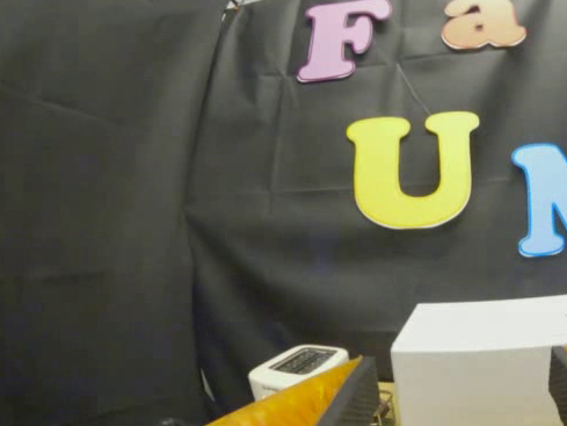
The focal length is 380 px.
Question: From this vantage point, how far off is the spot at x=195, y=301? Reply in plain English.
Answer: Approximately 112.3 centimeters.

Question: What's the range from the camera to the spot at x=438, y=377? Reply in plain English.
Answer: 46.5 centimeters from the camera.

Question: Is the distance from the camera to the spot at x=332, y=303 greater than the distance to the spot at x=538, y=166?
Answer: Yes

